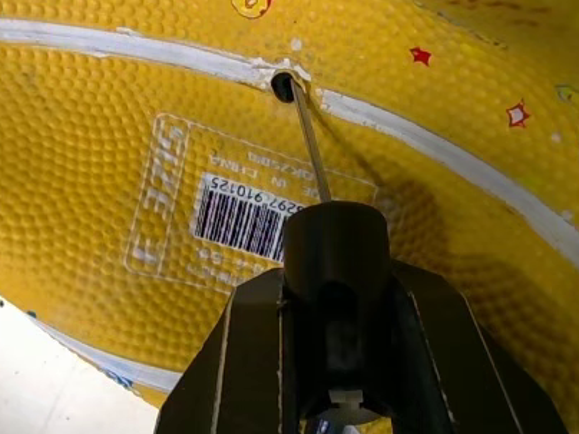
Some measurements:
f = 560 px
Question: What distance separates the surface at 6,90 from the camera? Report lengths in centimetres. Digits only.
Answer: 10.3

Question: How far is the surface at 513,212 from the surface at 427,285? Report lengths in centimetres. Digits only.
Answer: 2.0

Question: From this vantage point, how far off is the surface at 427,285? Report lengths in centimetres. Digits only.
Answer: 8.5

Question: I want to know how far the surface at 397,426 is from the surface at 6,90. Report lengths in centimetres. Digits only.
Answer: 8.9

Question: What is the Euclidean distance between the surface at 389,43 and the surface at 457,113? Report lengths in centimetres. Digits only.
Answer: 1.6

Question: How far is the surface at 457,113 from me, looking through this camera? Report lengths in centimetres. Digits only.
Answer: 9.3

